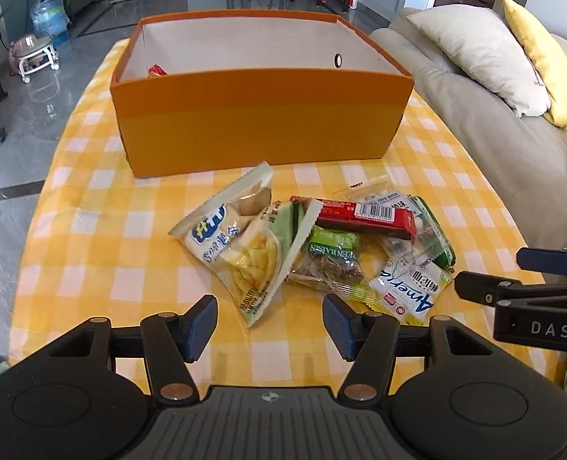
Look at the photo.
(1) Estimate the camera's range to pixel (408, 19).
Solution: The camera is 66.6 centimetres from pixel (408, 19).
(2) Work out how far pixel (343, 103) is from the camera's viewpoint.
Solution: Its depth is about 28.8 centimetres.
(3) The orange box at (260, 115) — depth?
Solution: I'd estimate 27.9 centimetres.
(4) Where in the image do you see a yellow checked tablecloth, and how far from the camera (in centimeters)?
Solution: (101, 199), 28.3 centimetres
